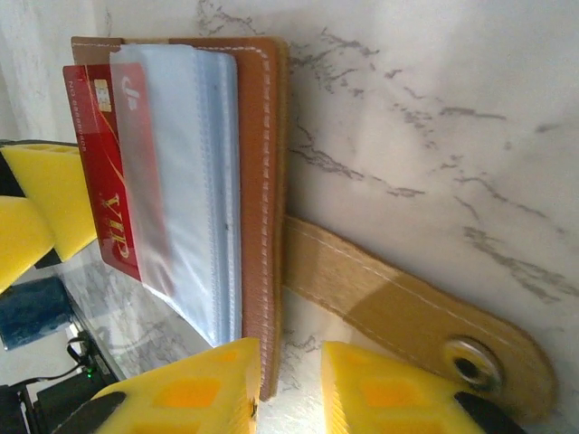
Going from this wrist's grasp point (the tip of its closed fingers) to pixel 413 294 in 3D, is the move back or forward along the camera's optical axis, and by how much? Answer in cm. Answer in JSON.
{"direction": "back", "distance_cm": 2.2}

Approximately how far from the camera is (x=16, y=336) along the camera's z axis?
1.599ft

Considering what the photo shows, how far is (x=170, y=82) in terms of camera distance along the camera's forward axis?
3.71 inches

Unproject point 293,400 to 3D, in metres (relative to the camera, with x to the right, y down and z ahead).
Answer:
(0.001, 0.059, 0.116)

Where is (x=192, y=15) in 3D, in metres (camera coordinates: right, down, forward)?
(-0.030, -0.062, 0.108)

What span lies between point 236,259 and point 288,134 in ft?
0.123

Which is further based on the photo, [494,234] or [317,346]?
[317,346]

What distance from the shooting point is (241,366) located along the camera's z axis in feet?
0.242

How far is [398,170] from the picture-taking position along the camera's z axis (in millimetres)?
68

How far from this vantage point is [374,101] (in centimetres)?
6.8

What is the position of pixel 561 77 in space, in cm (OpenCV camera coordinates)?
(3.6, -1.9, 4.7)

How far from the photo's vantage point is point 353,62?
7.0 centimetres

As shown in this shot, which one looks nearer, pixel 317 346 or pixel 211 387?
pixel 211 387

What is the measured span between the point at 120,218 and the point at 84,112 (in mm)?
42

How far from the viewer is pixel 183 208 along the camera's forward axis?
0.109 metres

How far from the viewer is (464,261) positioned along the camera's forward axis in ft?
0.205

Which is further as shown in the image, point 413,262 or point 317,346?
point 317,346

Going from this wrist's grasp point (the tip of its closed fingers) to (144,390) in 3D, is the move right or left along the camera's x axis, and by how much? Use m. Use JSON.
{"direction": "left", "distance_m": 0.027}

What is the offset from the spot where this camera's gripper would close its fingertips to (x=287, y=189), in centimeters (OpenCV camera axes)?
(-0.1, -4.4, 0.0)

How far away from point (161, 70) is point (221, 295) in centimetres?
6.6

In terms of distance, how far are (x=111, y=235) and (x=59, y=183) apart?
35 mm

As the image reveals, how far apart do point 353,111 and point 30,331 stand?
0.598 meters

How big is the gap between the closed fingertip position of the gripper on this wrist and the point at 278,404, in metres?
0.043

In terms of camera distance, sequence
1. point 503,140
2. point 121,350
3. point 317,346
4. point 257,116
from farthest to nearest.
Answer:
point 121,350, point 317,346, point 257,116, point 503,140

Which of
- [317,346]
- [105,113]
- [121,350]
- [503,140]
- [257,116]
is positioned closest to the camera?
[503,140]

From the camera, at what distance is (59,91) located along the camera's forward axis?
0.262m

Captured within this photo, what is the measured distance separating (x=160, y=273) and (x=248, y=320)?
48 millimetres
